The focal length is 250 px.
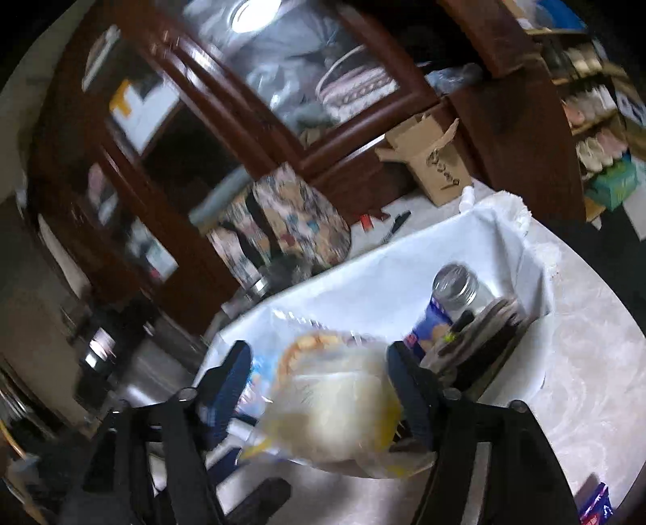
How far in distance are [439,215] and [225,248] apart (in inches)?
17.04

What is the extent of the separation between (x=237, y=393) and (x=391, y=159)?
0.395 meters

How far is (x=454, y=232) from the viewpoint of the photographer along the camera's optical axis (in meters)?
0.174

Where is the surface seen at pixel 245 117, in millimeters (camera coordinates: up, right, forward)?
(370, -166, 457)

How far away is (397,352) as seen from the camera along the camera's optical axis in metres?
0.101

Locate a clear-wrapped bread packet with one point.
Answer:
(335, 411)

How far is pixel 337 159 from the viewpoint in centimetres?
50.4

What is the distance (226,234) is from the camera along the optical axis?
0.502 meters

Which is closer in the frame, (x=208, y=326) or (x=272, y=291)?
(x=272, y=291)

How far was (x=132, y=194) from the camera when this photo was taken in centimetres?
57.9

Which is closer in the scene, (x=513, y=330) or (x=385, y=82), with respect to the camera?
(x=513, y=330)

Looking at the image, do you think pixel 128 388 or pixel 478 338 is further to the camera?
pixel 128 388

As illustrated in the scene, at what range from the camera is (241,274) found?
54.3cm

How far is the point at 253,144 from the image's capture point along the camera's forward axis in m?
0.491

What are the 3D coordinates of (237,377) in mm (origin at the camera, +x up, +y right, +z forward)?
(-38, -32, 90)

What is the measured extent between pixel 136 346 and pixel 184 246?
0.509m

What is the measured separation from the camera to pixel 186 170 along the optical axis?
56.6 cm

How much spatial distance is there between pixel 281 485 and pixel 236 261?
0.483 metres
